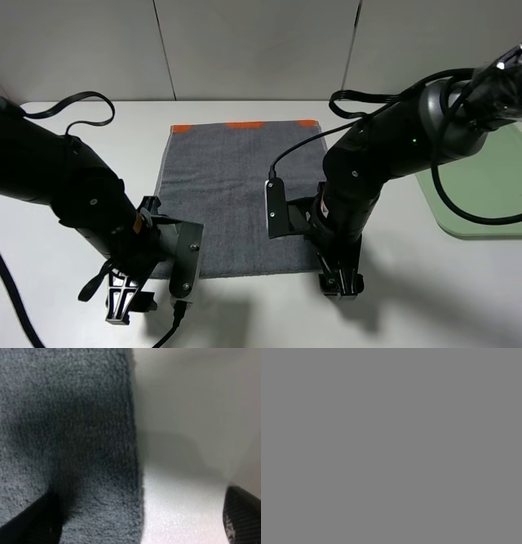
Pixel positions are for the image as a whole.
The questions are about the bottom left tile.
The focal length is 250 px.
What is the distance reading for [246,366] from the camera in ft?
0.315

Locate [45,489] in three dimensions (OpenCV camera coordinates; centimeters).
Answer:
(-4.0, 1.9, 11.4)

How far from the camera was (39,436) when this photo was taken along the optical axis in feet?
0.350

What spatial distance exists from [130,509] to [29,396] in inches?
2.58

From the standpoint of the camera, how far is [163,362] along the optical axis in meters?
0.097

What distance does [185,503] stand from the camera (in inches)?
4.59

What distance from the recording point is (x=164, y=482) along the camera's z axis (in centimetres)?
11.4

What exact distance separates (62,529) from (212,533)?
0.216 ft

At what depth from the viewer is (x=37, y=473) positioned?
11.2 centimetres

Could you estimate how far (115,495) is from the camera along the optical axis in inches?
4.41

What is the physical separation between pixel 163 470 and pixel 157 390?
3.6 cm

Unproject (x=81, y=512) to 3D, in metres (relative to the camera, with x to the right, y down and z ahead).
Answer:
(-0.023, 0.030, 0.115)

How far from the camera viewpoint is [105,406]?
10.0 cm

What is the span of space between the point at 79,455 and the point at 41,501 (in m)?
0.024
